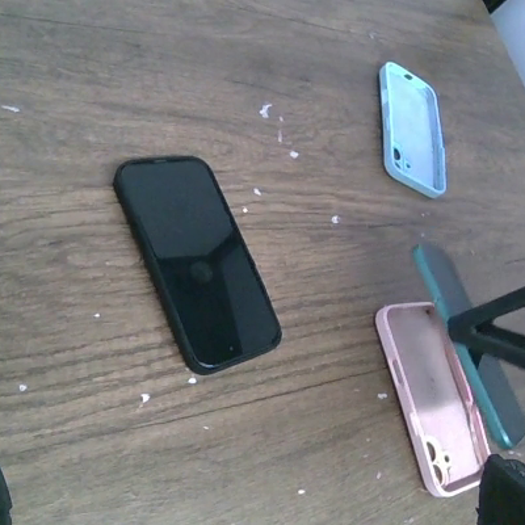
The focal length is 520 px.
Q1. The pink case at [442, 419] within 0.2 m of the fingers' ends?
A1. No

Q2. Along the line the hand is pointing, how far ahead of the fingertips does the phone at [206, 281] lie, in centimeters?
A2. Estimated 24.6 cm.

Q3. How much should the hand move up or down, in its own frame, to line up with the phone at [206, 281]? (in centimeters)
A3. In the end effector's frame, the vertical correction needed to align with the phone at [206, 281] is 5.7 cm down.

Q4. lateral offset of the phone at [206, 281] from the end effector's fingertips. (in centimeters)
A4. About 2.3 cm to the left.

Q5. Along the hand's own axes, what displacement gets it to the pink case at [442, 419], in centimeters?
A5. The gripper should go 16.5 cm to the right, 18.9 cm down and 27.0 cm forward.

